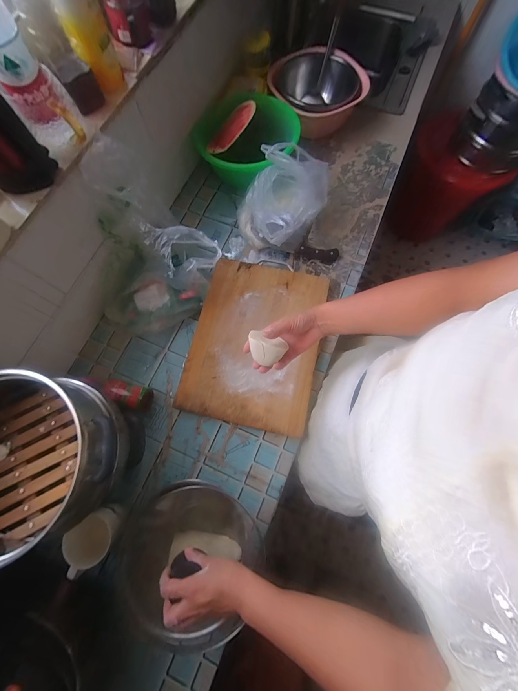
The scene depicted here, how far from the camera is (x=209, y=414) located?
589 mm

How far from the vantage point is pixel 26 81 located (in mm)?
382

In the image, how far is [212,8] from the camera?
67.7 cm

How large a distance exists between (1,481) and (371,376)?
0.61 meters

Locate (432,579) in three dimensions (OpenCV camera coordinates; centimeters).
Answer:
(10.8, 14.6, 16.4)

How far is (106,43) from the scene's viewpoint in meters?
0.45

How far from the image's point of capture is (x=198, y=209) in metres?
0.77

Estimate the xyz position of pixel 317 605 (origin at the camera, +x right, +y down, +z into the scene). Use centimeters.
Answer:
(7.5, 33.7, 33.9)

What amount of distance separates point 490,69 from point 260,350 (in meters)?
1.54

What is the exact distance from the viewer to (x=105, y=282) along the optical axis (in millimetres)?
623

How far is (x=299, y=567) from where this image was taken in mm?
1128

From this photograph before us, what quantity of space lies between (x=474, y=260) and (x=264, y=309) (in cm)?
161.9

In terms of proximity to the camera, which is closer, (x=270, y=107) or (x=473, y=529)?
(x=473, y=529)

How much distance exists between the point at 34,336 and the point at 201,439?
391mm

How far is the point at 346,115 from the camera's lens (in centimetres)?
75.8

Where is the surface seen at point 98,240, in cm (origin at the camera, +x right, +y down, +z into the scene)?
(-34.2, -22.5, 55.9)

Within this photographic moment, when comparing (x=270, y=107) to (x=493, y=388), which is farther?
(x=270, y=107)

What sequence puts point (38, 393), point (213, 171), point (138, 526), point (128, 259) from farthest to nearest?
point (213, 171) > point (128, 259) > point (138, 526) > point (38, 393)

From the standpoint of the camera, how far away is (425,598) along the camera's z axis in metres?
0.17

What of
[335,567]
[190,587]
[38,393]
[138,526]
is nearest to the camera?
[190,587]

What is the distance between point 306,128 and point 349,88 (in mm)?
242

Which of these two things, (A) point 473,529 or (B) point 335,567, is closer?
(A) point 473,529

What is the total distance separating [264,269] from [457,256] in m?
1.51
